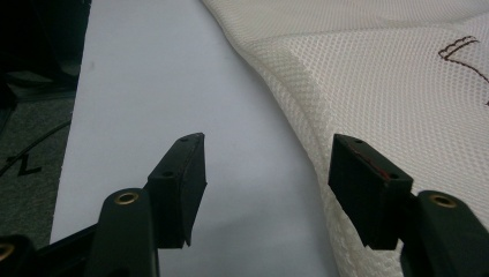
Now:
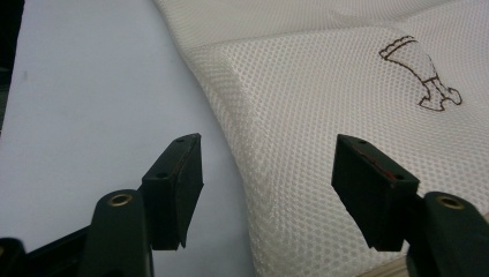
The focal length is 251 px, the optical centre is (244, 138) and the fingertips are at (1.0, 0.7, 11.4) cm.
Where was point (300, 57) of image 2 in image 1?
[360, 52]
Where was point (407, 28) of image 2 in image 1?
[467, 29]
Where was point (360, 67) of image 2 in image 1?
[419, 66]
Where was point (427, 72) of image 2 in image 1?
out of view
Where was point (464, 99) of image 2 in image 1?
out of view
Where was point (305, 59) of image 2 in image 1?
[364, 55]
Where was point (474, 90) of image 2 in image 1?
out of view
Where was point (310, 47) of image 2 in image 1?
[370, 44]
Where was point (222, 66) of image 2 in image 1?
[286, 56]
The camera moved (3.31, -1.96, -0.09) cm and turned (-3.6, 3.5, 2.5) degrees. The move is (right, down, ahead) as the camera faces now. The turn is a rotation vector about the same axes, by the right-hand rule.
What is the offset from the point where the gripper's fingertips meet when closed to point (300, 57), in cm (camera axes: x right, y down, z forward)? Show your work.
In image 1: (360, 52)
Lens distortion: small
Corrected for the turn = (360, 52) rotated by (3.6, -3.5, -2.5) degrees = (340, 32)
Parallax in x = 340 - 300 = 40 px
Pixels from centre = 340 - 244 = 96 px
Depth = (focal length * move right - pixels from centre * move ahead) / parallax = (251 * 3.31 - 96 * (-0.09)) / 40 = (830.81 - (-8.64)) / 40 = 839.45 / 40 = 21.0 cm
Right of the camera = (x - centre x) * depth / focal length = (300 - 244) * 21.0 / 251 = 4.7 cm
Down from the camera = (y - centre y) * depth / focal length = (57 - 138) * 21.0 / 251 = -6.8 cm
Offset = (right, down, depth) - fingertips = (4.7, -6.8, 21.0) - (1.0, 0.7, 11.4) = (3.7, -7.5, 9.6) cm
Between the fingers? no
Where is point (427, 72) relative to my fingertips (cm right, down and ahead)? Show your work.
In image 1: out of view, so can't triangulate
Depth: about 22.3 cm
Right of the camera: about 16.4 cm
Down from the camera: about -6.0 cm
Offset = (right, down, depth) - fingertips = (16.4, -6.0, 22.3) - (1.0, 0.7, 11.4) = (15.4, -6.7, 10.9) cm
Between the fingers? no
